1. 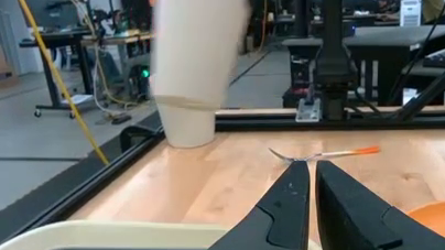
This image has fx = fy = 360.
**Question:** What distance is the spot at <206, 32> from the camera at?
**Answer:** 266 millimeters

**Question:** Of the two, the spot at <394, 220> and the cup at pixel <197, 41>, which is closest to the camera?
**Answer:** the spot at <394, 220>

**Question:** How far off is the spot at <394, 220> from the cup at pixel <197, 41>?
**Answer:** 223 millimeters

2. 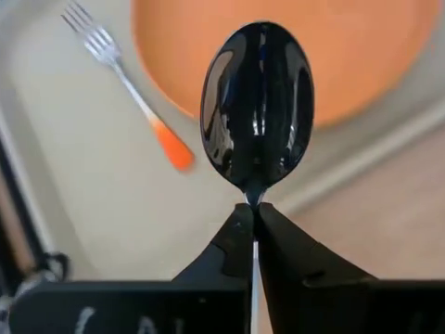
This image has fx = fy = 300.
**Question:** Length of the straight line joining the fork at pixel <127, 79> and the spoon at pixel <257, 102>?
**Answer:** 258 millimeters

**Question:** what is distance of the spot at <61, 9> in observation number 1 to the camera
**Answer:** 4795 millimeters

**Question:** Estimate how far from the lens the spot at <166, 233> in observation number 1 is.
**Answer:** 434 millimeters

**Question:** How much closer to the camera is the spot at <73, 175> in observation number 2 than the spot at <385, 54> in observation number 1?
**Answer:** 686 millimeters

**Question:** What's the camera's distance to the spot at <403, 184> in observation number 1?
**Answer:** 499 millimeters

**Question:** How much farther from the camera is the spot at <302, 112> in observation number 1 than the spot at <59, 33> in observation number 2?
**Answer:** 467 millimeters

